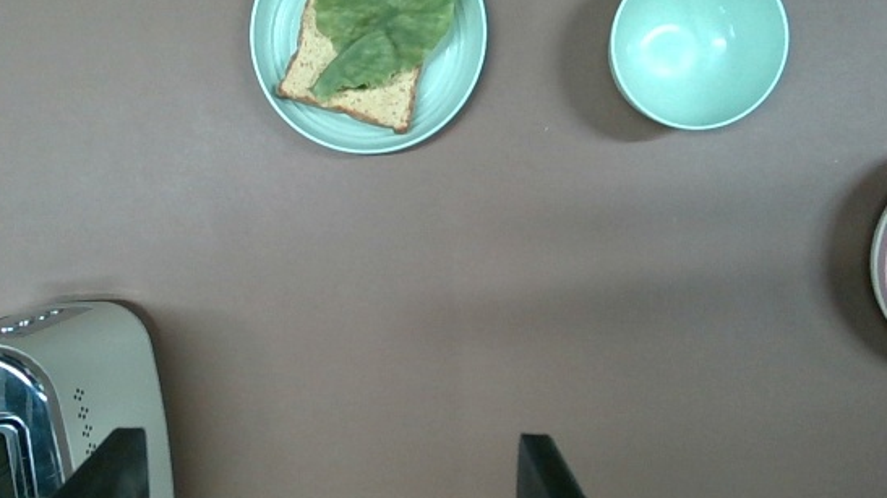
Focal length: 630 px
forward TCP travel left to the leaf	0.384 m
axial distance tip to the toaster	0.241 m
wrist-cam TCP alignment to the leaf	Right 0.020 m and up 0.213 m
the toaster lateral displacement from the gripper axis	Left 0.230 m
